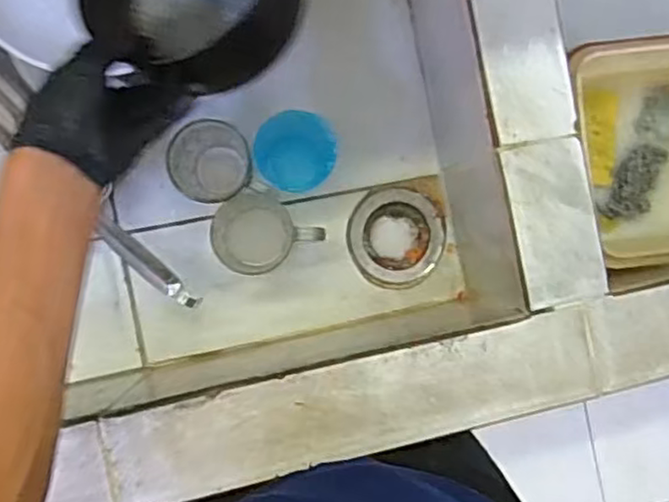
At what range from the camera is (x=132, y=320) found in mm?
753

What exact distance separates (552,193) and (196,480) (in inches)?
14.79

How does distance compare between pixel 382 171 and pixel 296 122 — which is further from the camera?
pixel 382 171

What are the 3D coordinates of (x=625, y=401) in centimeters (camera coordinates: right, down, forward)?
(70.6, 36.3, 157.9)

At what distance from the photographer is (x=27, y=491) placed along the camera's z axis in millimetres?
387

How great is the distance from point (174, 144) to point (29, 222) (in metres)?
0.25

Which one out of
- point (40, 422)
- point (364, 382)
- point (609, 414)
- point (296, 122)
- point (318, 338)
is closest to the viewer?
point (40, 422)

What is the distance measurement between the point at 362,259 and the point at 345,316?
68mm

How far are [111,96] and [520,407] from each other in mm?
401

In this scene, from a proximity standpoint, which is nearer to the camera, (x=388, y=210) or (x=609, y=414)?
(x=388, y=210)

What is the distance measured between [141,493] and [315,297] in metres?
0.29

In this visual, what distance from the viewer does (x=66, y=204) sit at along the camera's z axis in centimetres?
42.2

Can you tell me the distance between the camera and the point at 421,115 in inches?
30.23

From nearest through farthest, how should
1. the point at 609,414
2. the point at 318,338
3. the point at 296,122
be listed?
the point at 296,122 < the point at 318,338 < the point at 609,414

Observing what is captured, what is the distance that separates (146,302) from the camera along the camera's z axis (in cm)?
75.5

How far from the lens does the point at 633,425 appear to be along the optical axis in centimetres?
156.3

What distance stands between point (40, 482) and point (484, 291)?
0.49 m

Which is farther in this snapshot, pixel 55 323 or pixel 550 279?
pixel 550 279

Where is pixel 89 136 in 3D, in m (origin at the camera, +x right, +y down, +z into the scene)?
(-0.153, -0.072, 0.438)

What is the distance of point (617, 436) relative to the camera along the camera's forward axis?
5.198ft

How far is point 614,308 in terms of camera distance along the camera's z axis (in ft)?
1.87

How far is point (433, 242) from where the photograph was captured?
785 mm

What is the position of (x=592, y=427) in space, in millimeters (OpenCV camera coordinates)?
(636, 433, 1613)
